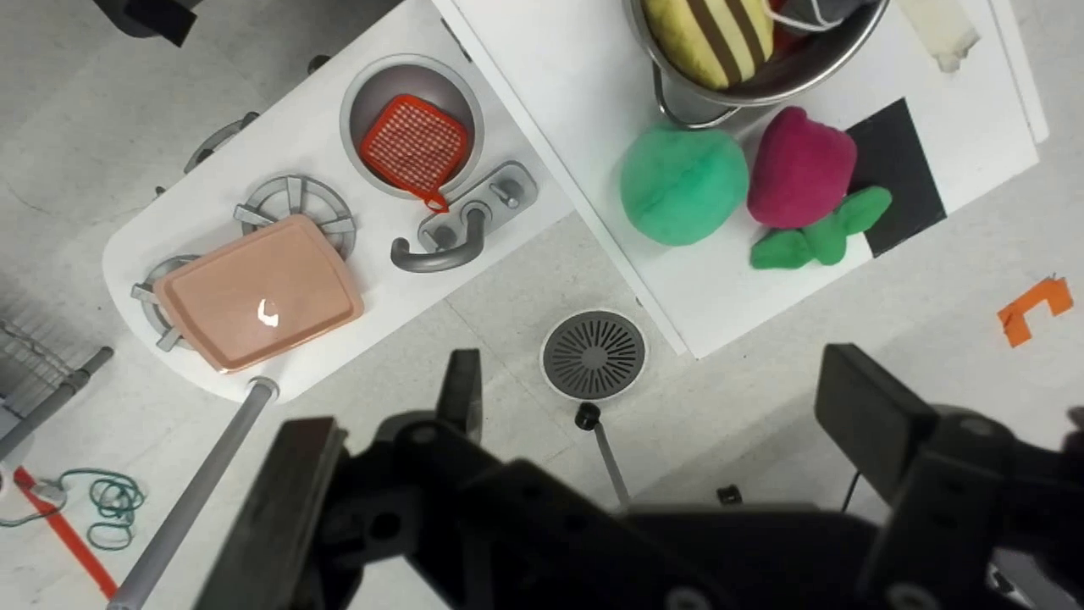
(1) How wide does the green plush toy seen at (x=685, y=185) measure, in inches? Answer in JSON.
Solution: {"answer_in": 2.7}
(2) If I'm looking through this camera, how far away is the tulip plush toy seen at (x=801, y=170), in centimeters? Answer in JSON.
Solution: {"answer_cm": 33.0}
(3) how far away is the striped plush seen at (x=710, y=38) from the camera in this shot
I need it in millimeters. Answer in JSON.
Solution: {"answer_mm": 291}
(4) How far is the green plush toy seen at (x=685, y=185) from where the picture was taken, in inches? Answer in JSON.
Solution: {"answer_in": 12.4}
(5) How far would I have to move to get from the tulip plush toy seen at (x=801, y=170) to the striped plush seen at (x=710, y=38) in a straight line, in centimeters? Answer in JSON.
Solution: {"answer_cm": 8.8}
